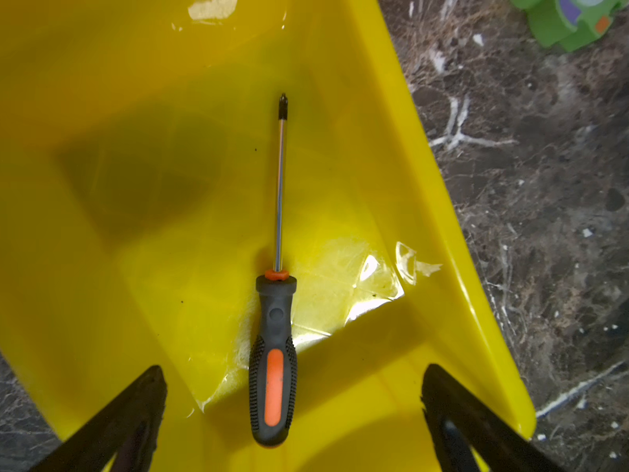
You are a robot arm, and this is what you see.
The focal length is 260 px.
What depth would a depth sensor at the camera report for the point at x=586, y=37? -> 17.7 cm.
Find a screwdriver. Give the pixel, then the depth in cm. -> x=274, y=327, 14.6 cm
I need to know which of the point at x=317, y=142 and the point at x=72, y=52 is farther from the camera. -> The point at x=317, y=142.
At which pixel can you see the bin, and how far away, in cm? -> x=45, y=205, 12.2 cm
